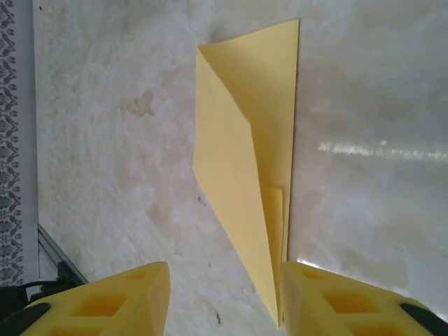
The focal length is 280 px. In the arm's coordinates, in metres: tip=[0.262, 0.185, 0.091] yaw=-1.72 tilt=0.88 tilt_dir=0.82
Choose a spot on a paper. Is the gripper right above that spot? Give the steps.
Paper: pixel (246, 73)
Spot straight below the gripper: (331, 234)
Offset right in the picture ≈ -0.057 m
Offset up in the picture ≈ 0.103 m
Picture right, in the arm's axes = (cos(yaw), sin(yaw)) = (cos(-1.72), sin(-1.72)) = (-0.149, -0.989)
Picture up, in the arm's axes = (-sin(yaw), cos(yaw)) = (0.989, -0.149)
Move = offset right × picture right + offset up × picture up = -0.057 × (-0.149, -0.989) + 0.103 × (0.989, -0.149) = (0.110, 0.041) m
Goal = tip + move = (0.262, 0.185) + (0.110, 0.041) = (0.372, 0.226) m
Distance to move = √(0.110² + 0.041²) = 0.117 m
Lined up (within 0.02 m)? 0.117 ≥ 0.02, so no
